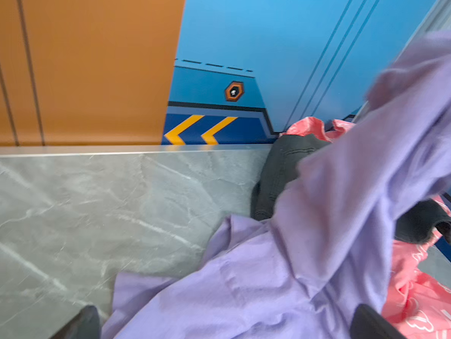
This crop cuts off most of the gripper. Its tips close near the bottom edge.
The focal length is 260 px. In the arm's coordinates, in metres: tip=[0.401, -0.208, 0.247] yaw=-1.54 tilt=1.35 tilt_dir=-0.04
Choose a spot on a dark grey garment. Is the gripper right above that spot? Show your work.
Dark grey garment: at (284, 157)
Where the gripper would land: below the picture
Error right in the picture ≈ 0.176 m
Error up in the picture ≈ 0.376 m
Picture right, in the arm's axes = (cos(yaw), sin(yaw)) = (cos(-1.54), sin(-1.54)) = (0.031, -1.000)
Picture up, in the arm's axes = (-sin(yaw), cos(yaw)) = (1.000, 0.031)
Move = error right × picture right + error up × picture up = 0.176 × (0.031, -1.000) + 0.376 × (1.000, 0.031) = (0.381, -0.164) m
Target = tip + move = (0.401, -0.208) + (0.381, -0.164) = (0.782, -0.372) m
Length of the move = √(0.381² + (-0.164)²) = 0.415 m
Lined up (within 0.02 m)? 0.415 ≥ 0.02, so no
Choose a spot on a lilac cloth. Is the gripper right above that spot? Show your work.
Lilac cloth: at (255, 316)
Where the gripper would land: below the picture
Error right in the picture ≈ 0.100 m
Error up in the picture ≈ 0.089 m
Picture right, in the arm's axes = (cos(yaw), sin(yaw)) = (cos(-1.54), sin(-1.54)) = (0.031, -1.000)
Picture up, in the arm's axes = (-sin(yaw), cos(yaw)) = (1.000, 0.031)
Move = error right × picture right + error up × picture up = 0.100 × (0.031, -1.000) + 0.089 × (1.000, 0.031) = (0.092, -0.097) m
Target = tip + move = (0.401, -0.208) + (0.092, -0.097) = (0.493, -0.305) m
Length of the move = √(0.092² + (-0.097)²) = 0.134 m
Lined up (within 0.02 m)? 0.134 ≥ 0.02, so no
